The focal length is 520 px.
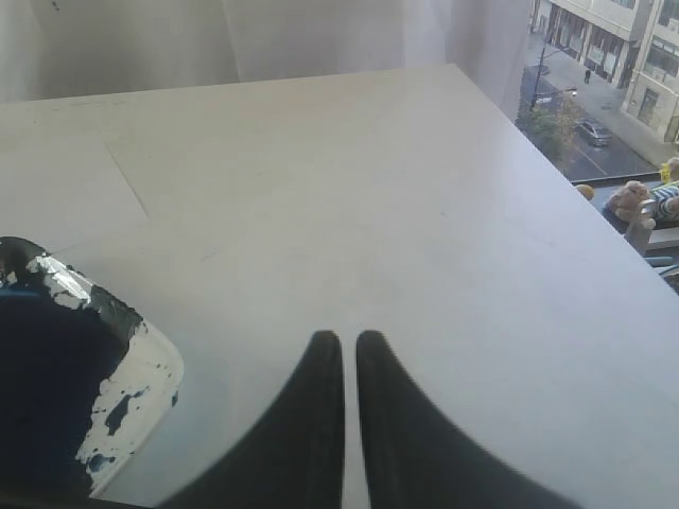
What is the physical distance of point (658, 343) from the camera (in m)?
0.324

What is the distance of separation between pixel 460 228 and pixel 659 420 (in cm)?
19.2

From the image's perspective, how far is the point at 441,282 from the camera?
1.230 feet

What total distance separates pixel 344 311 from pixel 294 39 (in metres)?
0.472

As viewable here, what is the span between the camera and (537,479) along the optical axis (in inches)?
10.10

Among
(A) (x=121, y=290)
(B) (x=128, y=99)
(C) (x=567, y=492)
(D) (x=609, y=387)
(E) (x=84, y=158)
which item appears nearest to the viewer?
(C) (x=567, y=492)

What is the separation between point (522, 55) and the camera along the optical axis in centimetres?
76.1

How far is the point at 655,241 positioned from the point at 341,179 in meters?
1.359

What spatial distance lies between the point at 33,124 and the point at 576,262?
59.7 cm

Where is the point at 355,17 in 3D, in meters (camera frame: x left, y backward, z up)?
(-0.023, -0.696, 0.284)

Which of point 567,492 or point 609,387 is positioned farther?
point 609,387

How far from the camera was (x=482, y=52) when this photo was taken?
2.464 feet

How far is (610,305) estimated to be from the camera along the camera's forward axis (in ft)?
1.151

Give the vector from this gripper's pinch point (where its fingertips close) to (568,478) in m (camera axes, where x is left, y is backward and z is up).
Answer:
(-0.110, -0.137, -0.087)

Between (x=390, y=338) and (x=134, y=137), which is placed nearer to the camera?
(x=390, y=338)

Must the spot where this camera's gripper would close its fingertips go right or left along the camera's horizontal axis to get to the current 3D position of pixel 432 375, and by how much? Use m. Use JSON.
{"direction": "right", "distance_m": 0.054}

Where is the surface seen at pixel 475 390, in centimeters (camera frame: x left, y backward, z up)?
(-7.8, -30.0, -9.1)

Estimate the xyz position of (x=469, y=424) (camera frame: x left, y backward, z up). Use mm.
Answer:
(-70, -283, -104)

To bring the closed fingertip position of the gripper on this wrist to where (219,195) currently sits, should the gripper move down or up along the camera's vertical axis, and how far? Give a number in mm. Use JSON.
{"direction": "up", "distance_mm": 67}

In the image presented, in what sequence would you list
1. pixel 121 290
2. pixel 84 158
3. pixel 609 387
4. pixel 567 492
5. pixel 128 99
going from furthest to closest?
pixel 128 99
pixel 84 158
pixel 121 290
pixel 609 387
pixel 567 492

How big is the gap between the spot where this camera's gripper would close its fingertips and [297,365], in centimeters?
20.7

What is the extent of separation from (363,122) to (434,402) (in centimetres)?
37.4

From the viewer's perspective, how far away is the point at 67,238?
16.88 inches

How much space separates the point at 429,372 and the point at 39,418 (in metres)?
0.221

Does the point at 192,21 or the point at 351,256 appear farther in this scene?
the point at 192,21

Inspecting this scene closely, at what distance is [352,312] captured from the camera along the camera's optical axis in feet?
1.164

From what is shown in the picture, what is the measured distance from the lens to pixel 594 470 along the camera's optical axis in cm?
26.0
